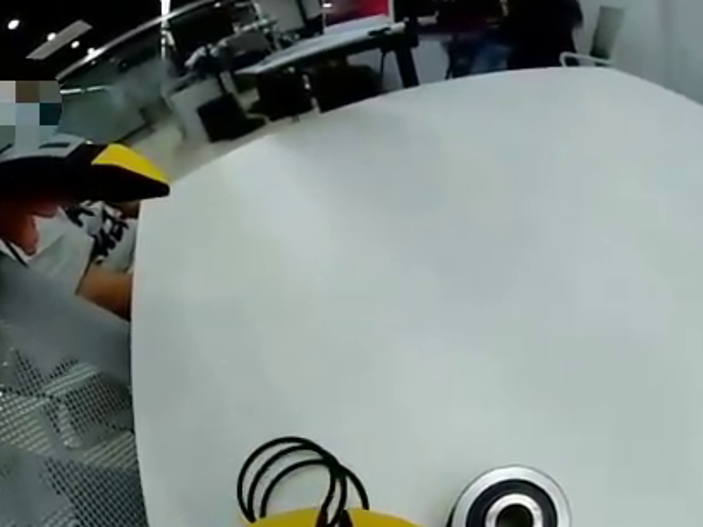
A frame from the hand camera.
Query: Point x=258, y=486 — depth?
Result: It's about 126 mm away.
Query: Point x=215, y=102 — depth?
Result: It's about 2886 mm away.
Query: Point x=277, y=181 — depth?
Result: It's about 350 mm away.
Query: Point x=148, y=314 — depth?
Result: It's about 232 mm away.
